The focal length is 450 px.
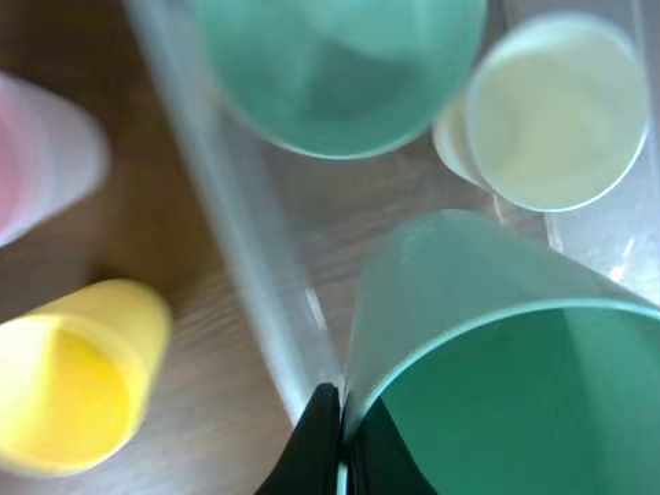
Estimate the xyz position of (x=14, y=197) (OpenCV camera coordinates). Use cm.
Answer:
(-13.9, -2.2, 20.2)

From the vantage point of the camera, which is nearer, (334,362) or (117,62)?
(117,62)

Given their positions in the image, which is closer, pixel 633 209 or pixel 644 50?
pixel 644 50

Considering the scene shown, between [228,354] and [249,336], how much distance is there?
0.02 meters

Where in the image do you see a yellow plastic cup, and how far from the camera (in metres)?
[54, 385], 0.231 metres

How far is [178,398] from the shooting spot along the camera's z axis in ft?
0.98

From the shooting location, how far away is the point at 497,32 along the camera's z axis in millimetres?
249

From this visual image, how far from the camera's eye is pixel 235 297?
28.3 cm

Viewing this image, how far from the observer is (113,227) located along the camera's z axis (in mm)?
270

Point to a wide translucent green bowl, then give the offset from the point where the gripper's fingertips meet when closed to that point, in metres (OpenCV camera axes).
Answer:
[337,69], offset (0.001, -0.130, 0.145)

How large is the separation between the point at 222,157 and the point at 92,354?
0.442 feet

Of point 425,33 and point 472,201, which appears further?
point 472,201

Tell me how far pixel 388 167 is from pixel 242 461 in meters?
0.22

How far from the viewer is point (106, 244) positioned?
27.2 cm

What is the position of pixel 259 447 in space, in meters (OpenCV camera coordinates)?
(-0.048, 0.138, 0.309)

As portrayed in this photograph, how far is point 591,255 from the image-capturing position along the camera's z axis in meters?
0.28

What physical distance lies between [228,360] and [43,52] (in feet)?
0.67

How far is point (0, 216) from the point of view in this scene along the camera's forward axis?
0.20 m

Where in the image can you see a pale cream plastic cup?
(556,110)

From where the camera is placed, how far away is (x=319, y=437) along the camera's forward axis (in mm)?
69

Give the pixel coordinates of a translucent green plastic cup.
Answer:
(556, 385)
